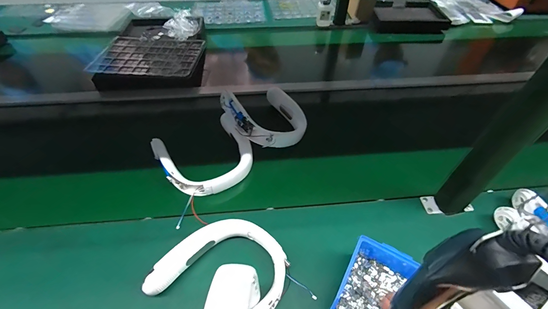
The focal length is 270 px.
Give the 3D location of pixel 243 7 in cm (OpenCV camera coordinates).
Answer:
(-14.3, -69.1, 128.0)

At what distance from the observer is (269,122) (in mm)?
826

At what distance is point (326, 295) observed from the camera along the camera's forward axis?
1.522 feet

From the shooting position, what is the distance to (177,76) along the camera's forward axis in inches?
34.00

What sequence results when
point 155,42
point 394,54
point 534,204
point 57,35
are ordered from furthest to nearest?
point 394,54 > point 57,35 > point 155,42 > point 534,204

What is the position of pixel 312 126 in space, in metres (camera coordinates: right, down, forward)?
(0.196, -0.142, 1.384)

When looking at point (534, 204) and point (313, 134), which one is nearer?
point (534, 204)

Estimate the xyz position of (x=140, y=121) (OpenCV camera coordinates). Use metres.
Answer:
(-0.844, -0.211, 1.723)

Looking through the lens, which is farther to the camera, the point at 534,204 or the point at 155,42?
the point at 155,42

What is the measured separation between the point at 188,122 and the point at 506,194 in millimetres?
1637

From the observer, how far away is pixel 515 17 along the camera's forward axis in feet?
4.267

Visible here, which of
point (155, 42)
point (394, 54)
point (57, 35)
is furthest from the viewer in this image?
point (394, 54)

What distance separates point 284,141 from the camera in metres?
0.653

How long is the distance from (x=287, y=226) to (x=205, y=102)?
139.7 centimetres

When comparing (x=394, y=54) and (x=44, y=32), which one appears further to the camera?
(x=394, y=54)

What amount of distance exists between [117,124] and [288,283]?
1637mm

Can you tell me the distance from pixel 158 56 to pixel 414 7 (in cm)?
126.2

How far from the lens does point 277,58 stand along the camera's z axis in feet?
6.090

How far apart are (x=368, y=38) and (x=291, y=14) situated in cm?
37.0

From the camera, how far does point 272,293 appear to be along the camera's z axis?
0.418 metres

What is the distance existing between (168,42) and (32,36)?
23.76 inches

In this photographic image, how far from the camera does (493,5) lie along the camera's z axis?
142.3 cm

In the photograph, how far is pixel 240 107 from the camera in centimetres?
65.5
